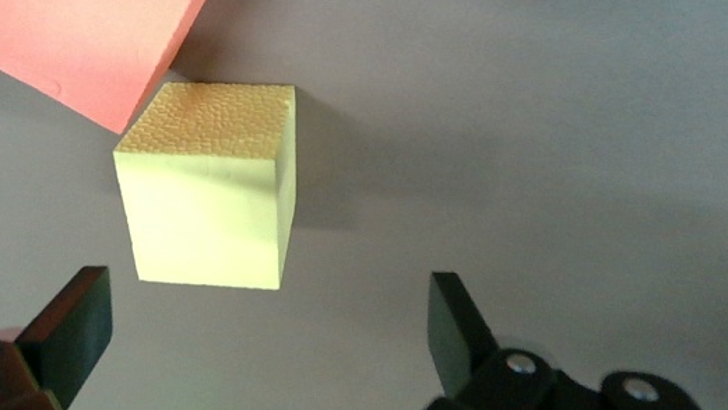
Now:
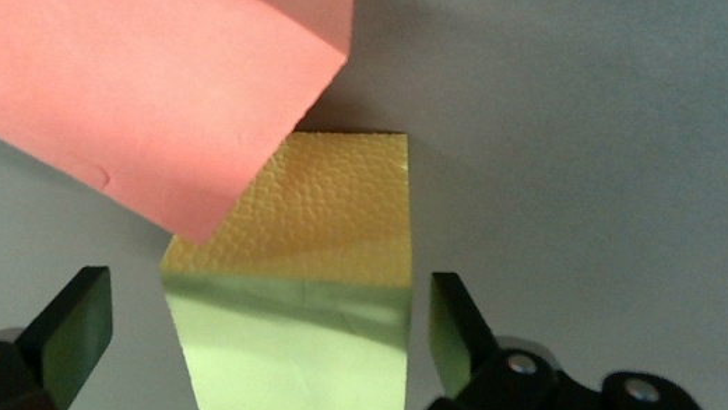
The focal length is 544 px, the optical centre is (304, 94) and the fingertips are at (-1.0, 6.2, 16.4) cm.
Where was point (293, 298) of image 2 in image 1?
[201, 167]
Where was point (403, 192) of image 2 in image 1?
[282, 115]
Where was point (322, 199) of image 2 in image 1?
[227, 118]
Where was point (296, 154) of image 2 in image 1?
[215, 95]
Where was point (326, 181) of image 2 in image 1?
[232, 109]
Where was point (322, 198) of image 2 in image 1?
[227, 117]
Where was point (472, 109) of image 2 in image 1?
[329, 62]
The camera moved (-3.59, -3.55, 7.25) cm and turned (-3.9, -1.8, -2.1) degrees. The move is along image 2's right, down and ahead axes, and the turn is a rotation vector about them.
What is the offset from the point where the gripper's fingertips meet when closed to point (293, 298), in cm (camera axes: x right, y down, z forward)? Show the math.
In image 1: (201, 167)
Lens distortion: small
Without the rotation = (201, 167) rotated by (3.9, 1.8, 2.1) degrees = (217, 126)
Disparity in y = 126 - 298 = -172 px
Pixels from centre = 126 - 94 = 32 px
Depth = (focal length * move down - pixels from centre * move ahead) / disparity = (544 * (-3.55) - 32 * 7.25) / (-172) = (-1931.2 - 232) / (-172) = -2163.2 / (-172) = 12.6 cm
Right of the camera = (x - centre x) * depth / focal length = (293 - 304) * 12.6 / 544 = -0.3 cm
Down from the camera = (y - centre y) * depth / focal length = (298 - 94) * 12.6 / 544 = 4.7 cm
From the fingertips = (right, down, depth) - fingertips = (-0.3, 4.7, 12.6) - (-1.0, 6.2, 16.4) = (0.7, -1.5, -3.8) cm
Between the fingers? maybe
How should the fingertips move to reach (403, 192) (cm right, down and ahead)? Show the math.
In image 1: (282, 115)
Lens distortion: small
Without the rotation = (282, 115) rotated by (3.9, 1.8, 2.1) degrees = (299, 77)
Disparity in y = 77 - 192 = -115 px
Pixels from centre = 77 - 94 = -17 px
Depth = (focal length * move down - pixels from centre * move ahead) / disparity = (544 * (-3.55) - (-17) * 7.25) / (-115) = (-1931.2 - (-123.25)) / (-115) = -1807.95 / (-115) = 15.7 cm
Right of the camera = (x - centre x) * depth / focal length = (403 - 304) * 15.7 / 544 = 2.9 cm
Down from the camera = (y - centre y) * depth / focal length = (192 - 94) * 15.7 / 544 = 2.8 cm
From the fingertips = (right, down, depth) - fingertips = (2.9, 2.8, 15.7) - (-1.0, 6.2, 16.4) = (3.9, -3.4, -0.7) cm
Between the fingers? no
